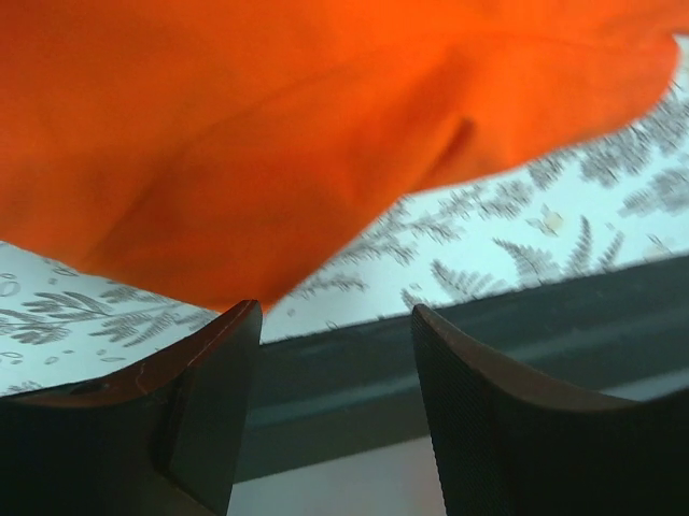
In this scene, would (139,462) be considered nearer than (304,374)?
Yes

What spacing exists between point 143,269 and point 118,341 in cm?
4.7

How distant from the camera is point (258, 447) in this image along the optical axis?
25.1cm

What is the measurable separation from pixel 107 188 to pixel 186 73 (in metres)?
0.045

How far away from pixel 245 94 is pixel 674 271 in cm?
24.4

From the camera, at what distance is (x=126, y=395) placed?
0.069m

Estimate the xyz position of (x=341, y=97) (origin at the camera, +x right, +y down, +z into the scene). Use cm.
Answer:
(0.2, -4.9, 12.6)

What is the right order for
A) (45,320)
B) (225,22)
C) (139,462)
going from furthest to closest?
(45,320) > (225,22) > (139,462)

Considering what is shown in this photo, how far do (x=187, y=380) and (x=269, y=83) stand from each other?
8.4 cm

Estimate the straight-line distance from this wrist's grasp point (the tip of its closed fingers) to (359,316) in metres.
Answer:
0.052

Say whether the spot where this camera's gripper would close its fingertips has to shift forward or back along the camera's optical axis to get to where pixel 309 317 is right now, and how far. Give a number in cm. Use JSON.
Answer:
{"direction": "forward", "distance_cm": 4.4}

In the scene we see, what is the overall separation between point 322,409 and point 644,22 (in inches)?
8.55

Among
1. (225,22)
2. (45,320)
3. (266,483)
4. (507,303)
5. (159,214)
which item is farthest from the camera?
(266,483)

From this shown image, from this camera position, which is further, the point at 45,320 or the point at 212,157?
the point at 45,320

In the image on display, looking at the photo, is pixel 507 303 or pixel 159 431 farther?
pixel 507 303

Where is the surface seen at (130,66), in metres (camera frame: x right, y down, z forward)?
(-0.055, -0.053, 0.113)

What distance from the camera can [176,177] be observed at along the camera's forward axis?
0.434 feet

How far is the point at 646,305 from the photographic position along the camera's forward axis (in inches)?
9.58

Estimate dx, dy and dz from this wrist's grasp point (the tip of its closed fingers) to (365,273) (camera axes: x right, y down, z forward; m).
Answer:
(0.014, -0.013, 0.035)

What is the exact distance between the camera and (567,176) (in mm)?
174

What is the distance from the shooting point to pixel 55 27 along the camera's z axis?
105 millimetres

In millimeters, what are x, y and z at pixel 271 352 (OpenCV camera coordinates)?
(-31, 43, 202)

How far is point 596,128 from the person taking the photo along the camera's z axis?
13.9cm

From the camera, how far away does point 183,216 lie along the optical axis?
0.460 feet

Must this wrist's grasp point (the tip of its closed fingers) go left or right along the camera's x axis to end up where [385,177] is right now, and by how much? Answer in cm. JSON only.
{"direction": "right", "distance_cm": 1.8}

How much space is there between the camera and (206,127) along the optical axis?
125 millimetres

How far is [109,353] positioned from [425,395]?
13.8 cm
